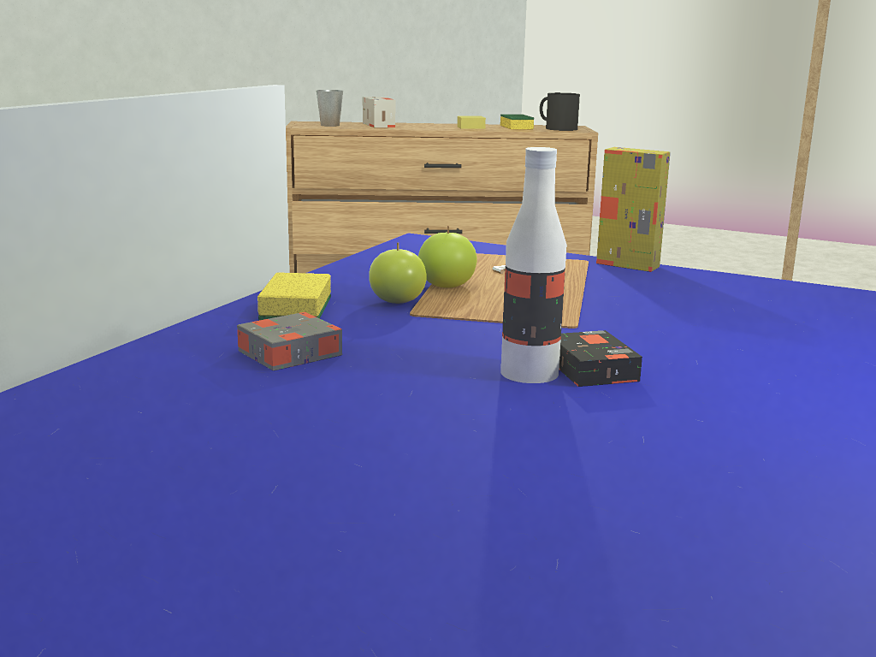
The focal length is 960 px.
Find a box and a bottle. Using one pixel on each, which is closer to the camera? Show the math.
Box: at (632, 208), depth: about 141.0 cm
Bottle: at (535, 277), depth: about 93.9 cm
Comparison: 93.9 < 141.0
Answer: bottle
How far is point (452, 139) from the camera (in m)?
2.666
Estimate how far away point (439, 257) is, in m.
1.263
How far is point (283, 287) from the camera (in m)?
1.181
